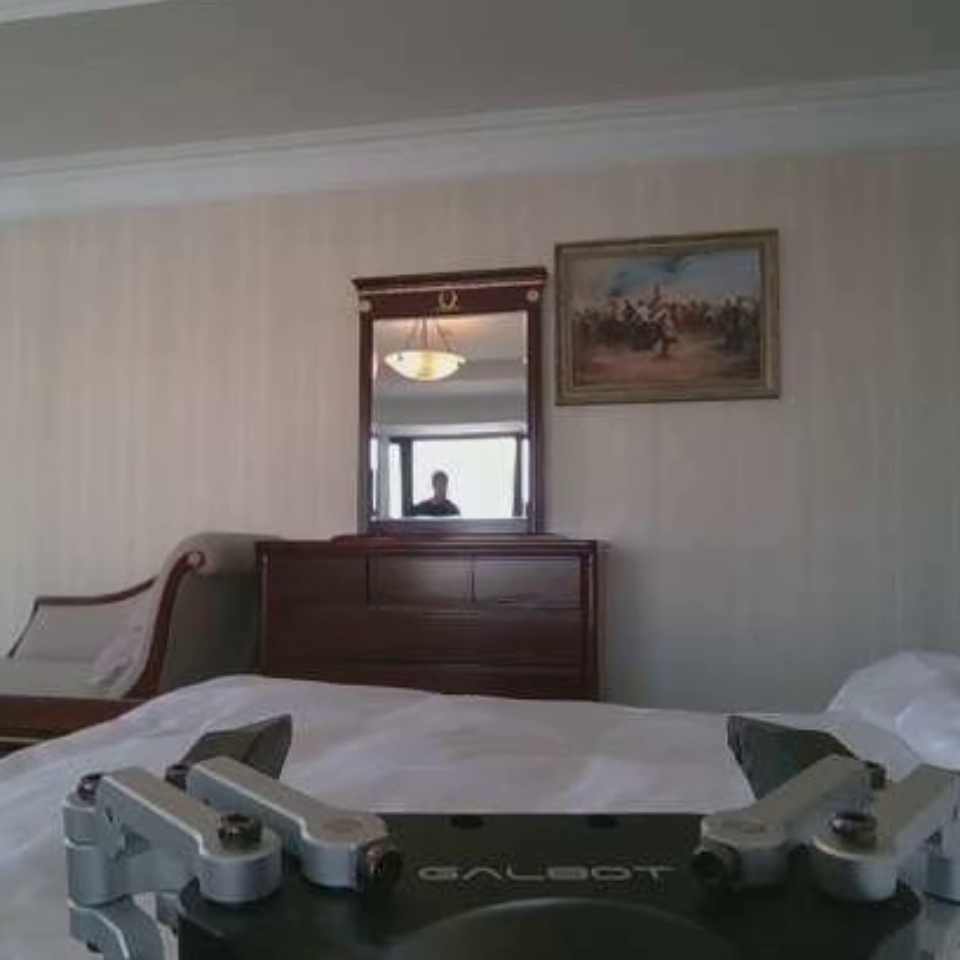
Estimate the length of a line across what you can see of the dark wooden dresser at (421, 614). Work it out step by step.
Physical size ≈ 113.3 cm
Opposite edges: (260, 612), (598, 618)
Apparent size = sqrt((598 - 260)^2 + (618 - 612)^2) = 338 px
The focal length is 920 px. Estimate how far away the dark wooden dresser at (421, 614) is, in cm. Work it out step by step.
Depth = focal length * physical size / apparent size = 920 * 113.3 / 338 = 308.4 cm
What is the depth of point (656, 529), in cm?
331.6
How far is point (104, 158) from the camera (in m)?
3.759
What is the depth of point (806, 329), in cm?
322.7
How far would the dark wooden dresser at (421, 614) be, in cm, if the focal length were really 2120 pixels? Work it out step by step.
Depth = focal length * physical size / apparent size = 2120 * 113.3 / 338 = 710.6 cm
